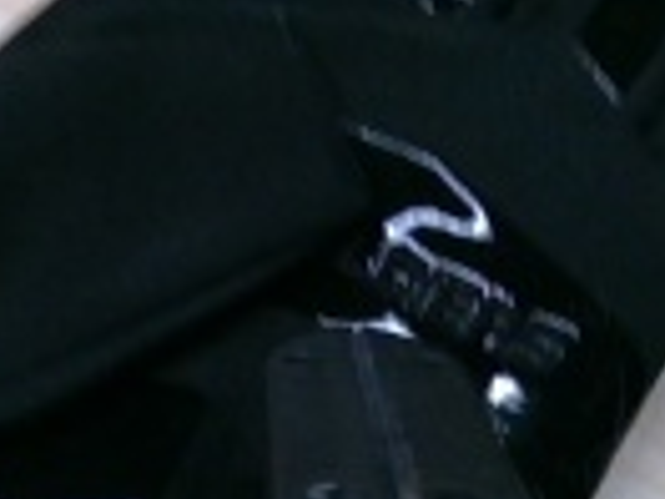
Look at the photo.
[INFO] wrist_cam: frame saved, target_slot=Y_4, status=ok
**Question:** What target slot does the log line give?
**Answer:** The log line gives the target slot as Y_4.

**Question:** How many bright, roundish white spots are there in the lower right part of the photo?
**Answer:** One spot

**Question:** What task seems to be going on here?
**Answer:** The gripper may be reaching for or handling a dark item, but the photo is too dark and blurry to tell the exact task.

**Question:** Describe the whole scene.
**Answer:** The view is a dark, blurry close-up filled mostly by black surfaces. Near the middle right there are pale curved lines and faint markings that look like lettering or a logo. Small patches of a lighter background show at the top left and bottom right corners.

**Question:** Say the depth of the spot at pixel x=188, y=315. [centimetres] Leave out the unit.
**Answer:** 12.9

